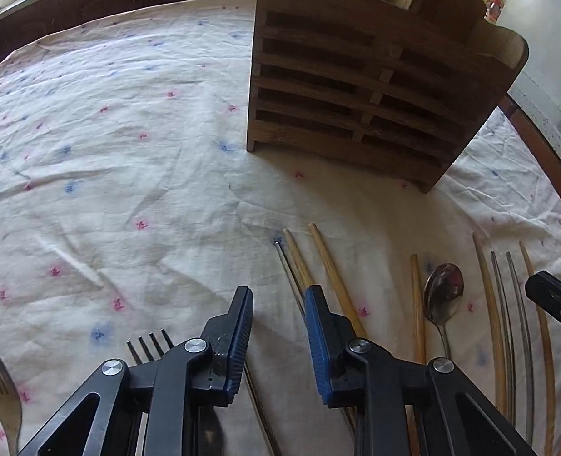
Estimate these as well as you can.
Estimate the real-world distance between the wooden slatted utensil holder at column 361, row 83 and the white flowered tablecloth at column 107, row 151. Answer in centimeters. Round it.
around 17cm
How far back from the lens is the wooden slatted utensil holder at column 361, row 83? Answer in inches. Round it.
around 5in
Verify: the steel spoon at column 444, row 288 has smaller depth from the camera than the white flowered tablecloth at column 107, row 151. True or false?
true
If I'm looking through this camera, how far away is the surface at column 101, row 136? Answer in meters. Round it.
around 0.17m
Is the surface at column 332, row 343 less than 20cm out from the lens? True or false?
true
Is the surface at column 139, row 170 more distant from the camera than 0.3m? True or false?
false
